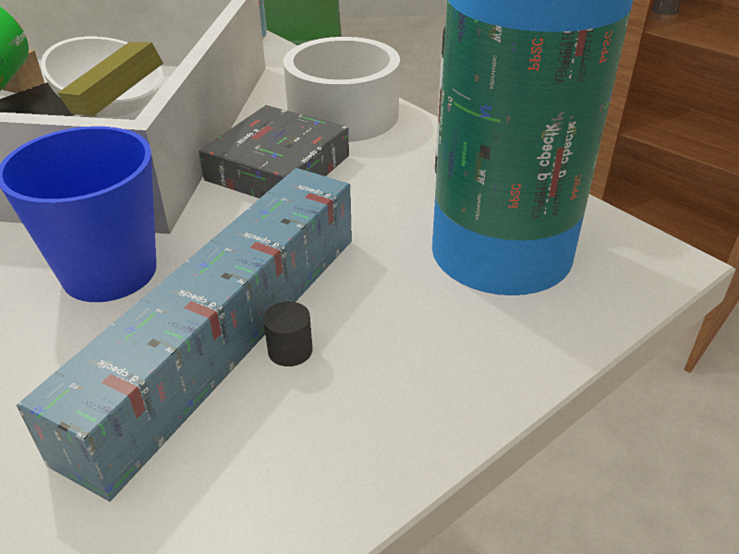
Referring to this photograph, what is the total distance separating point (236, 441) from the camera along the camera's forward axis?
0.33 meters

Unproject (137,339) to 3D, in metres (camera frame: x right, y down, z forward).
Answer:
(-0.106, 0.028, 0.324)

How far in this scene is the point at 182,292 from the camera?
34.9 cm

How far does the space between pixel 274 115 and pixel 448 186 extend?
193 millimetres

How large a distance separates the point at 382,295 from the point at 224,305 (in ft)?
0.35

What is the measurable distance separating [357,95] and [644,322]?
26.4 cm

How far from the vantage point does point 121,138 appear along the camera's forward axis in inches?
16.13

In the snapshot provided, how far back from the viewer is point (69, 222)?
0.36 meters

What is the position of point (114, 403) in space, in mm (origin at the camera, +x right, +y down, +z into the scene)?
(-106, 52, 295)

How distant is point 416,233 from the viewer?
0.46m

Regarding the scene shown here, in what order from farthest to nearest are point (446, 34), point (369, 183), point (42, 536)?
point (369, 183) → point (446, 34) → point (42, 536)

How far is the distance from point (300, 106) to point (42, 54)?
11.49 inches

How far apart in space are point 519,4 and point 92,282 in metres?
0.27

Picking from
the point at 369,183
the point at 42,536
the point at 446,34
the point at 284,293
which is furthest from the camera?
the point at 369,183

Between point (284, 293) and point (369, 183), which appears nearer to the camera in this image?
point (284, 293)

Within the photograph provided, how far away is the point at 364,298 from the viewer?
41.2 centimetres

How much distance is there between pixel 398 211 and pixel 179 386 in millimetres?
207

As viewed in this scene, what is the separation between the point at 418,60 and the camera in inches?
105.86

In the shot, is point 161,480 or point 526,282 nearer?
point 161,480

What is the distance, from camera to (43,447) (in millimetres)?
310

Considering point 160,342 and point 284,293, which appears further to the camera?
point 284,293

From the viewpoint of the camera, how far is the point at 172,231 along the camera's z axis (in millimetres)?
464

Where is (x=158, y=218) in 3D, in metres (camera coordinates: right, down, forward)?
(-0.135, -0.037, 0.454)
